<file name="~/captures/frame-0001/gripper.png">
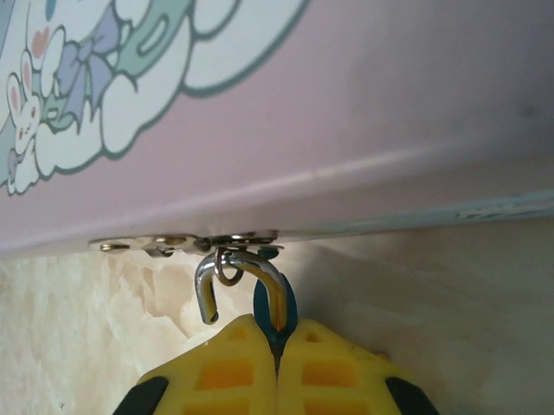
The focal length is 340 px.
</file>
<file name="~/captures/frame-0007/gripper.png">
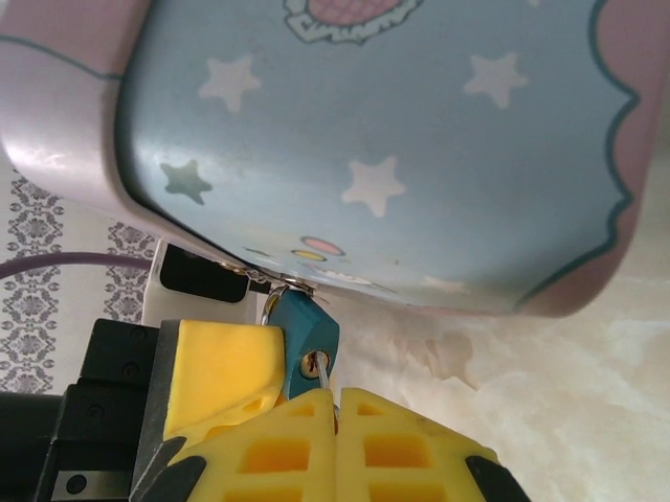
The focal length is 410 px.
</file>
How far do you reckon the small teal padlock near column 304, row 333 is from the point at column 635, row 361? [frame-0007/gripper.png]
around 10.5 centimeters

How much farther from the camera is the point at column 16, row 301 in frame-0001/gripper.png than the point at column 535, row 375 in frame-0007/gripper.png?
11.6 centimeters

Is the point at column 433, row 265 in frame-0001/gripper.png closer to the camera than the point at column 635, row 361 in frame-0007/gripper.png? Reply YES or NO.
YES

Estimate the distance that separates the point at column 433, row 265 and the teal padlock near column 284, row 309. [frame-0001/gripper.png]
around 4.0 centimeters

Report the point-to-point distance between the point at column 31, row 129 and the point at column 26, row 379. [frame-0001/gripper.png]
around 27.0 centimeters

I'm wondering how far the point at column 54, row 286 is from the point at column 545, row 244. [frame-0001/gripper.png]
around 27.4 centimeters

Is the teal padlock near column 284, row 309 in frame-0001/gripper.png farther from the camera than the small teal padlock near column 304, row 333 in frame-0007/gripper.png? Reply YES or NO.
NO

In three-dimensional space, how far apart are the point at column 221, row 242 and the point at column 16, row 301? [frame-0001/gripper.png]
around 29.4 centimeters

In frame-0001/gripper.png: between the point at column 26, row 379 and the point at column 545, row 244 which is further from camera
the point at column 26, row 379

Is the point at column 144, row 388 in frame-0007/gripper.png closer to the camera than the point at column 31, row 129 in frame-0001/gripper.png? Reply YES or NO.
NO

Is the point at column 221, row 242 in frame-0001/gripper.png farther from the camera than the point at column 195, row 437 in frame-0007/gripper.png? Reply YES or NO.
NO

